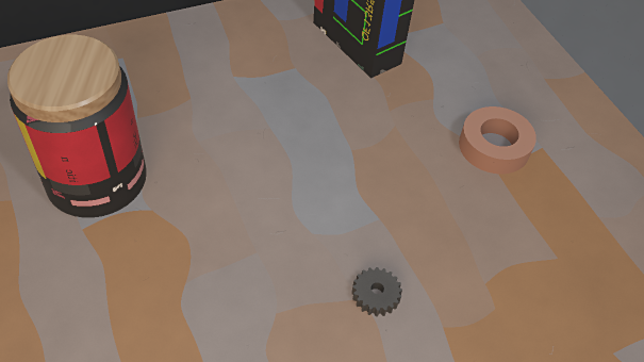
[request] distance camera point column 109, row 49
[reply] 48.9 centimetres.
[request] Which sits further from the lens, point column 1, row 87 or point column 78, row 143?
[reply] Point column 1, row 87.
[request] Please verify whether the lens is less than 90 centimetres from the gear at column 374, row 299. Return a boolean.
[reply] True
[request] Give the 3D distance separating the gear at column 374, row 299 and the jar at column 78, row 124.
[reply] 24.2 centimetres.
